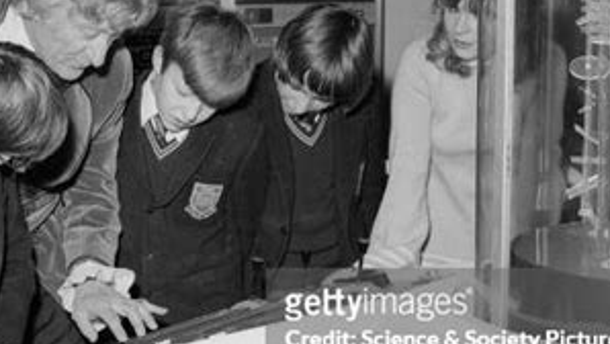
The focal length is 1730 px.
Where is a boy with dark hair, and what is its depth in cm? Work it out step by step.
Location: (193, 166)
Endpoints: (185, 318), (201, 3)
Size in the image = sqrt((201 - 185)^2 + (318 - 3)^2) = 315 px
Actual size ≈ 75.4 cm
Distance = focal length * actual size / size in the image = 1730 * 75.4 / 315 = 414.1 cm
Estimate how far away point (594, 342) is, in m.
3.15
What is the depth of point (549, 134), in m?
3.35
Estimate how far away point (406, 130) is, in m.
4.11
